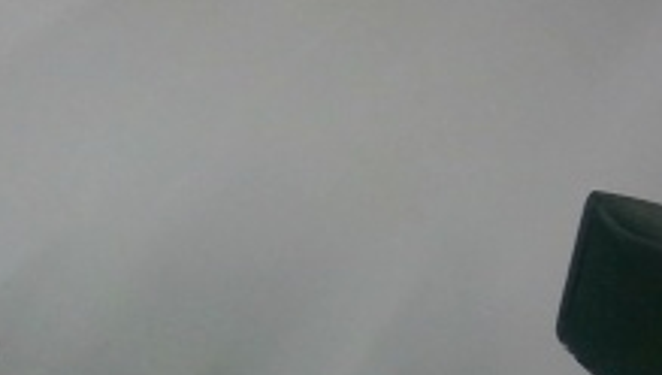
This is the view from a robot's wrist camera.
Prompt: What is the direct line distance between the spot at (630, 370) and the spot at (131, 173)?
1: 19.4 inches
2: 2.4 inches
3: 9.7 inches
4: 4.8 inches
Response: 4

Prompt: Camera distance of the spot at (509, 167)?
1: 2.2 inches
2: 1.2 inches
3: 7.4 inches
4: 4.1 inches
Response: 3

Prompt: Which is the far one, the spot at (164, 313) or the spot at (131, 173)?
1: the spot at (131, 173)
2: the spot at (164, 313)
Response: 1

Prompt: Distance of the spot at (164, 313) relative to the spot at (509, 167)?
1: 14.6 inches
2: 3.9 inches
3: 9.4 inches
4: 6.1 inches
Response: 2

